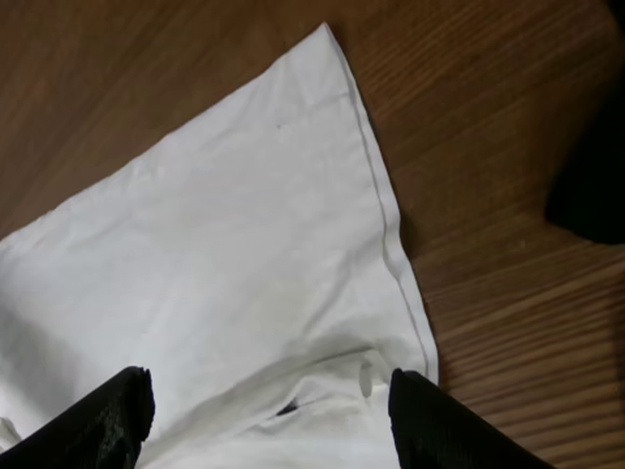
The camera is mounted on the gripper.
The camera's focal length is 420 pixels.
distance from camera to pixel [458, 189]?
[A] 231 mm [B] 160 mm

[A] 231 mm

distance from camera to pixel [107, 73]?
[A] 317 mm [B] 585 mm

[A] 317 mm

distance from camera to pixel [465, 216]?
[A] 231 mm [B] 491 mm

[A] 231 mm

distance from camera to pixel [110, 21]?
[A] 170 mm [B] 51 mm [C] 93 mm [D] 308 mm

[D] 308 mm

distance from camera to pixel [128, 189]?
[A] 1175 mm [B] 619 mm [C] 326 mm

[C] 326 mm

